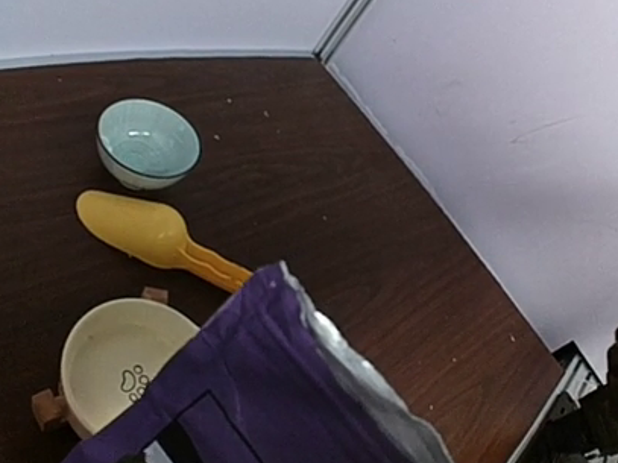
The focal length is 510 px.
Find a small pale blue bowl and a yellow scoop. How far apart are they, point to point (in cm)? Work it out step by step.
Small pale blue bowl: at (148, 144), depth ~ 52.0 cm
Yellow scoop: at (141, 228), depth ~ 45.1 cm
Gap across the image ~ 9.3 cm
Depth gap = 52.0 - 45.1 = 6.9 cm
Total distance = sqrt(gap across the image**2 + depth gap**2) = sqrt(9.3**2 + 6.9**2) = 11.6 cm
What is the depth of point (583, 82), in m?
0.70
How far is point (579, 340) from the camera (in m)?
0.79
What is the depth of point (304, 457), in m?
0.12
